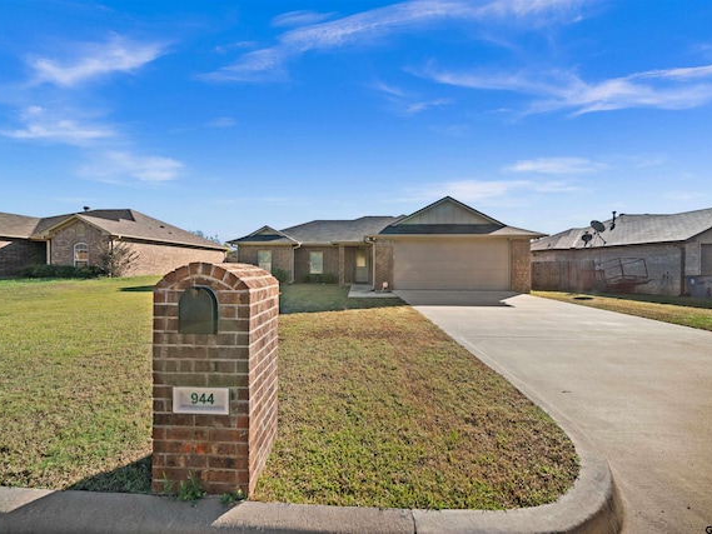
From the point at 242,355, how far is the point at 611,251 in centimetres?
2225

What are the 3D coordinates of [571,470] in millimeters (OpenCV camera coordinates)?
(1534, 1462, 2450)

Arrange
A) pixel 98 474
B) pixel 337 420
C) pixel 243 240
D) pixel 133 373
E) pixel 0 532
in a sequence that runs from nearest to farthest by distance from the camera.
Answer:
pixel 0 532, pixel 98 474, pixel 337 420, pixel 133 373, pixel 243 240

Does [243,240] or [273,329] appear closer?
[273,329]

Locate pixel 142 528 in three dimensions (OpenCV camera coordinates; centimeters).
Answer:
(-121, 147, 185)

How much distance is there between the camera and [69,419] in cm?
307

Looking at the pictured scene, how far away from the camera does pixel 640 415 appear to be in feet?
11.5

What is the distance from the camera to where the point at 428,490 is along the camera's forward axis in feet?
7.22

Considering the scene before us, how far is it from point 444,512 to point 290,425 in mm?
1530

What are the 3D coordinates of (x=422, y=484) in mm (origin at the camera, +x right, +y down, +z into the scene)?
(438, 1460, 2262)

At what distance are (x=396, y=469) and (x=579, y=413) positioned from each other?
231 cm

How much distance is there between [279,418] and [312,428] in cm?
39

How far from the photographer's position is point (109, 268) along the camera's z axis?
1957cm

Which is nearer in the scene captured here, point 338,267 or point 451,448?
point 451,448

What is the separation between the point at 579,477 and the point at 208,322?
2733 mm

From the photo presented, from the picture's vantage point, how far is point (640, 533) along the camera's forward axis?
205 cm

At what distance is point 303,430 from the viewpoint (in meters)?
2.96

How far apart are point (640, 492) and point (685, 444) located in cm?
105

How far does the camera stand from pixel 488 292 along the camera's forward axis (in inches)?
611

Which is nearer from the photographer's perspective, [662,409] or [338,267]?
[662,409]

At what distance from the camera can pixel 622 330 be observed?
7628 millimetres

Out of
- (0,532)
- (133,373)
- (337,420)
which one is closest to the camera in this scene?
(0,532)

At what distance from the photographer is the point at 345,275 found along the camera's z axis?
2077 centimetres
